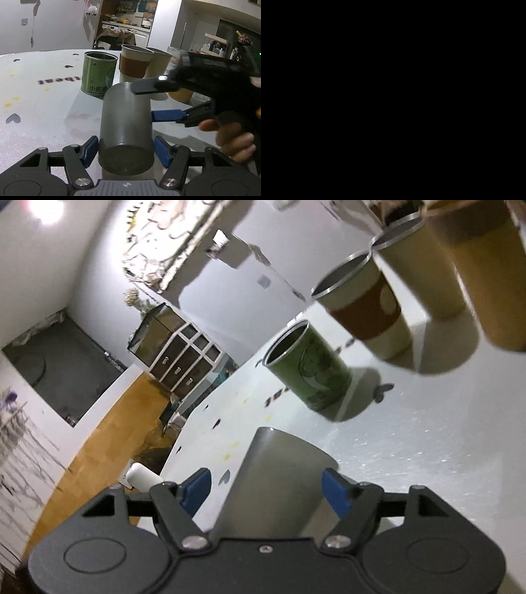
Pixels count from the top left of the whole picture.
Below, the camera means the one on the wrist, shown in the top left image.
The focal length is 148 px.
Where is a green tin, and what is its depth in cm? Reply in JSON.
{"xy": [99, 76], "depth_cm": 28.3}
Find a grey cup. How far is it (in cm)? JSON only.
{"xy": [127, 128], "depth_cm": 12.5}
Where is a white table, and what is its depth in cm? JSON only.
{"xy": [28, 98], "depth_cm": 23.8}
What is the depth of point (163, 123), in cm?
26.8
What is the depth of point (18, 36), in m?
0.820
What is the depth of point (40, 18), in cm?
85.5
